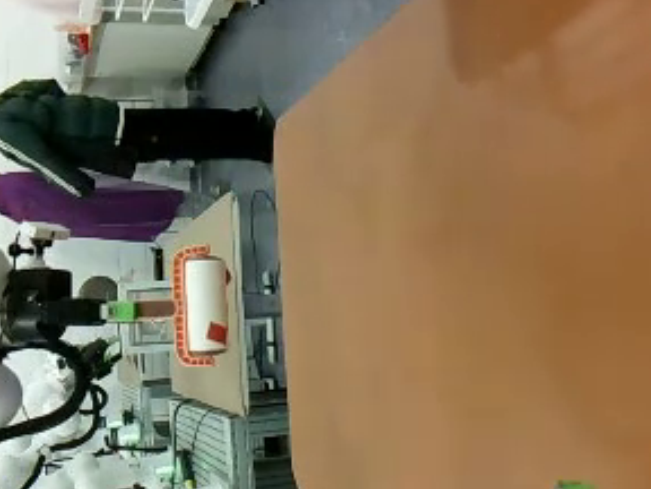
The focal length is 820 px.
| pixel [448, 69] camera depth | 80 cm. |
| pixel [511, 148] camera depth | 70 cm. |
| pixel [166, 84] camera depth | 408 cm. |
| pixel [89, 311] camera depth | 95 cm. |
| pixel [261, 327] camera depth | 217 cm. |
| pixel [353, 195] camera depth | 104 cm. |
